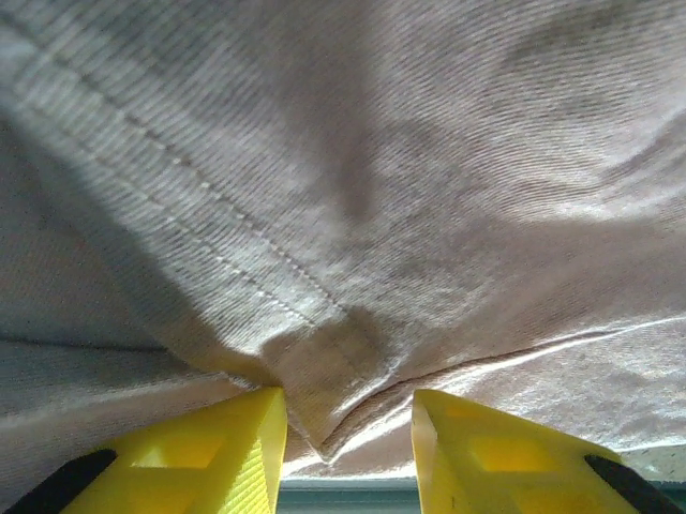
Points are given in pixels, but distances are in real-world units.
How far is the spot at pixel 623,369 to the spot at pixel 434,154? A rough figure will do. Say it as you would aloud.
eleven centimetres
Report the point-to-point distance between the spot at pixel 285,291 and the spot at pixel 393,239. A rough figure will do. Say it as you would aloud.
two centimetres
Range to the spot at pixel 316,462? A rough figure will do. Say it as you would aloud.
thirteen centimetres
